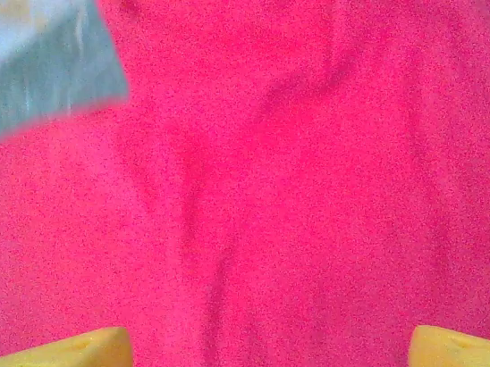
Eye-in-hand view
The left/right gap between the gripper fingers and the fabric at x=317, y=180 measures 29 millimeters to the right.
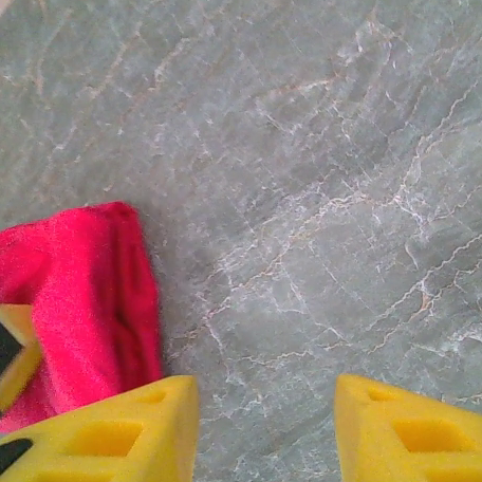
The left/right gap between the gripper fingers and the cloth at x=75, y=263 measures 116 millimeters to the left.
